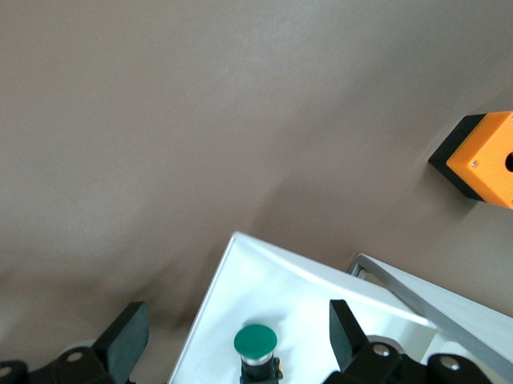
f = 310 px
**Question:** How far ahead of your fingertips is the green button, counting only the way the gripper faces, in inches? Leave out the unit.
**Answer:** 3.7

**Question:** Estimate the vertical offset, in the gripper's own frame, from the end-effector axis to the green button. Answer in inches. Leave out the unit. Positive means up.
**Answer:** -3.2

